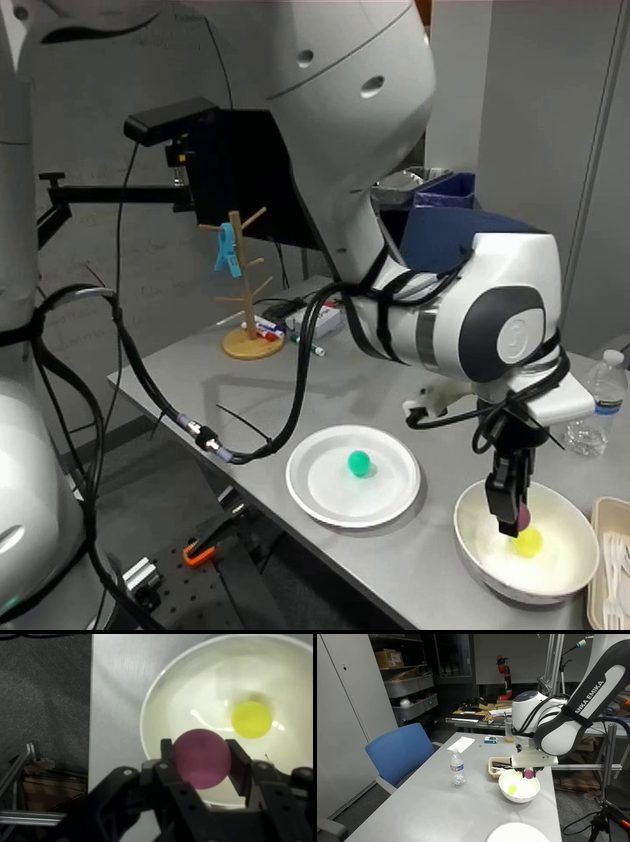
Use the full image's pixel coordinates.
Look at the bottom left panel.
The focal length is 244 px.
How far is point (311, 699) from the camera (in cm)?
22.2
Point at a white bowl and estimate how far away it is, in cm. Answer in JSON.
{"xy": [307, 703], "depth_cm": 22.8}
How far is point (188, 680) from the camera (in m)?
0.248
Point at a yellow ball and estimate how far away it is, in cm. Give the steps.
Pixel: (251, 720)
Opposite edges: (251, 701), (251, 738)
Apparent size = 738 - 701 = 37 px
Physical size ~ 3.9 cm
Distance = focal length * physical size / apparent size = 244 * 3.9 / 37 = 25.7 cm
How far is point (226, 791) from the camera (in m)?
0.269
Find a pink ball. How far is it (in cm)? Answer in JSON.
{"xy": [202, 765], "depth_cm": 14.9}
